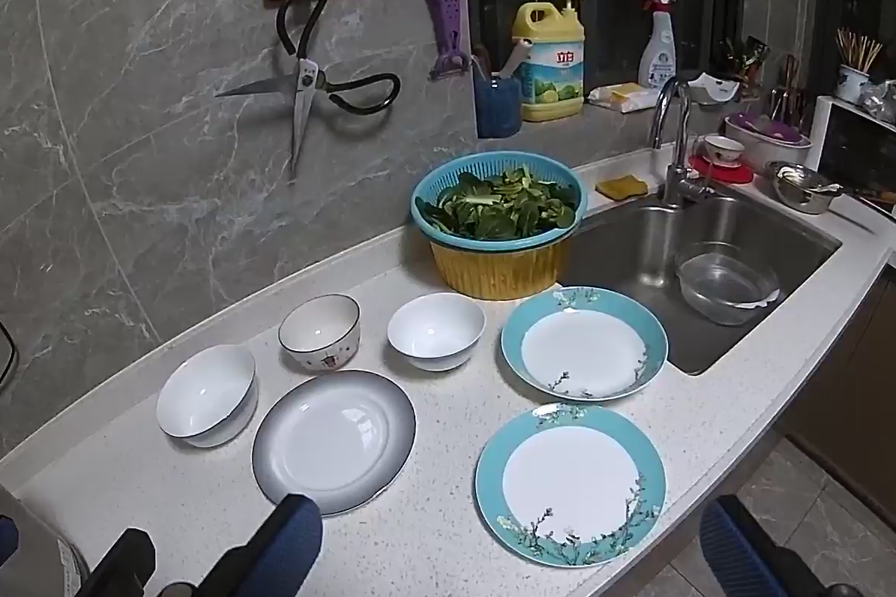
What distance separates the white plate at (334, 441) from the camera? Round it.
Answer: about 48cm
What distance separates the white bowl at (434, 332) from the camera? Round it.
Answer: about 57cm
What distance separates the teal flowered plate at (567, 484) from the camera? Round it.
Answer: about 43cm
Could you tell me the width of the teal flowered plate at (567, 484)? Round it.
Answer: about 18cm
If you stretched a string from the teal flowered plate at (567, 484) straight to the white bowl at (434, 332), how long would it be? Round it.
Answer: about 26cm
